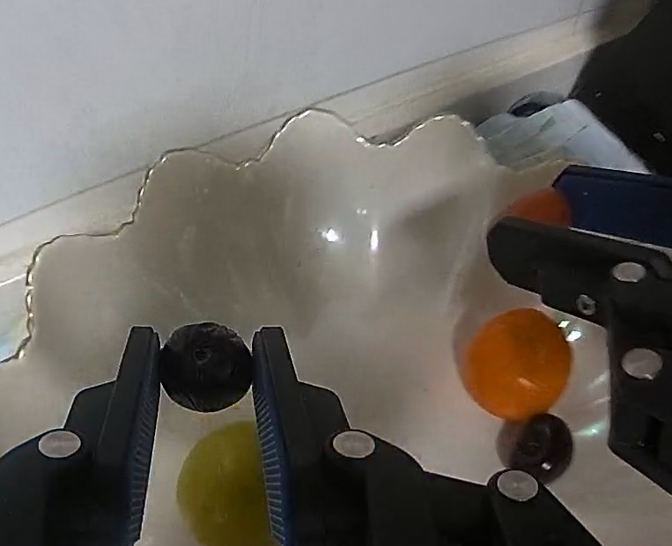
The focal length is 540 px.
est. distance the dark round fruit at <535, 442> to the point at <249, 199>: 151 millimeters
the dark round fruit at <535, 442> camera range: 193 millimeters
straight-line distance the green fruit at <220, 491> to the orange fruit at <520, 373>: 117 millimeters
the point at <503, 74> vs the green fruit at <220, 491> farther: The point at <503, 74>
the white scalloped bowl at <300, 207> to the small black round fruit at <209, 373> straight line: 123 millimeters
